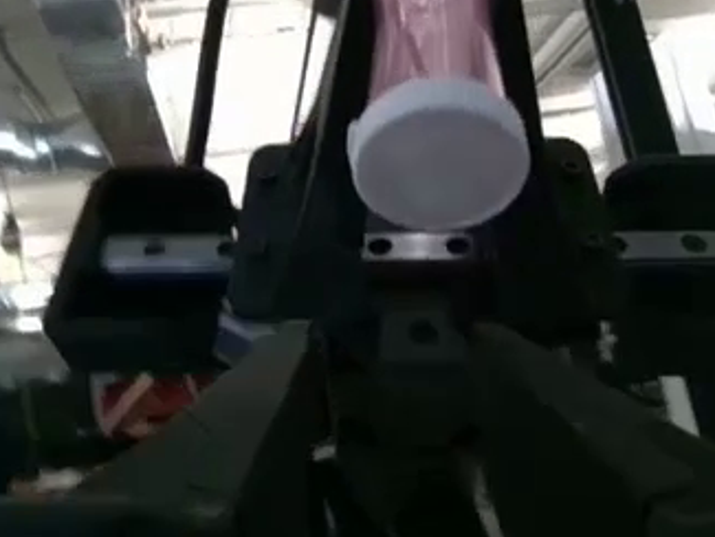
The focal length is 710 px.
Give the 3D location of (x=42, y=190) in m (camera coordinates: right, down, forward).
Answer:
(-1.759, -0.437, 3.886)

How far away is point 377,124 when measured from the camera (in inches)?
3.90

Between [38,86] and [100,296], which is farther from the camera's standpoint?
[38,86]

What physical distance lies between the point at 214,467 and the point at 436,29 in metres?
0.08

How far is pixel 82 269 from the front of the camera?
18.4cm

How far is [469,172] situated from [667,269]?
0.10 m

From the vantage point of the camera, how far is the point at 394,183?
0.10 m

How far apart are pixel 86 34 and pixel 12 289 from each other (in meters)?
2.56

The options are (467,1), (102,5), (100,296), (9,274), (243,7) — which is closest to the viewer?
(467,1)

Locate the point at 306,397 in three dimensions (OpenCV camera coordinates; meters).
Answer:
(-0.006, 0.016, 0.090)

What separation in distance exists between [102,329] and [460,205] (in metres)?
0.11

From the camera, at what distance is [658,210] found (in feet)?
0.67

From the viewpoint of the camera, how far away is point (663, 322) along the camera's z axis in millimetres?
184

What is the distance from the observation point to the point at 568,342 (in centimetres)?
17.1

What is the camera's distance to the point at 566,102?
4039mm

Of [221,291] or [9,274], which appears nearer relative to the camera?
[221,291]

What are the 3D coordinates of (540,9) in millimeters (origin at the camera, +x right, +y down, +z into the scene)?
(889, -1263, 3437)

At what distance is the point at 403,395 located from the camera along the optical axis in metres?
0.18

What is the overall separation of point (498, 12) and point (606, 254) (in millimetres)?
67

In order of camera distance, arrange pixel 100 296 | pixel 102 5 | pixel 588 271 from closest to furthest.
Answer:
pixel 588 271 → pixel 100 296 → pixel 102 5

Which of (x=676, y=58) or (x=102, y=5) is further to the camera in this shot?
(x=676, y=58)

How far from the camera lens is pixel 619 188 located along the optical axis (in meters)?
0.20

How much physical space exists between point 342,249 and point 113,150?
3472 millimetres
